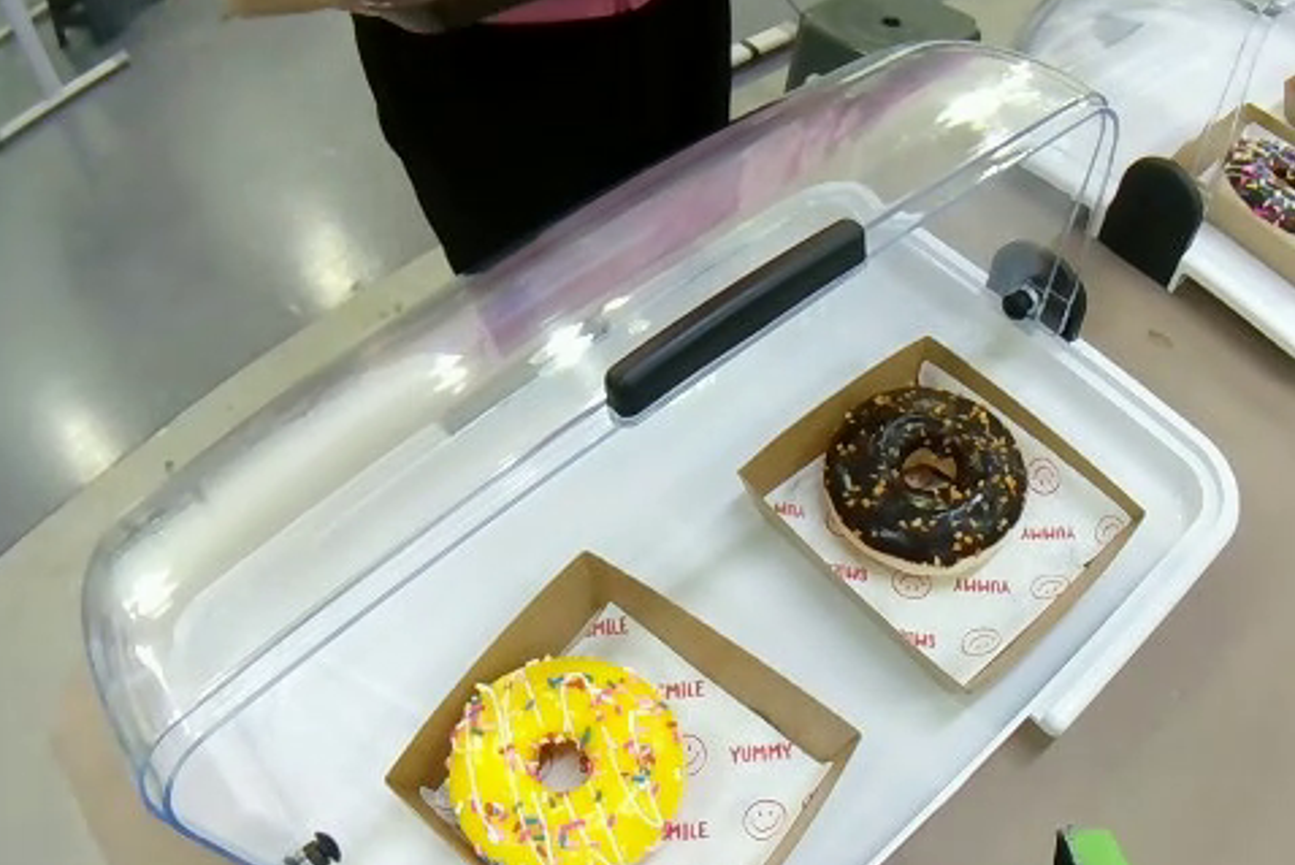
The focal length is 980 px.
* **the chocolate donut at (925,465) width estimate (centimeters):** 9
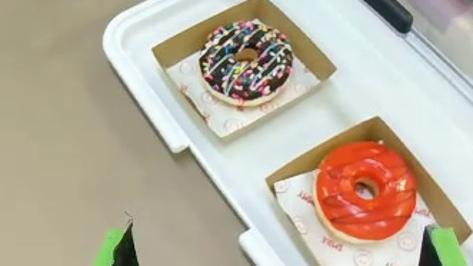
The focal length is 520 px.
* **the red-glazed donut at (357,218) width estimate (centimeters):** 9
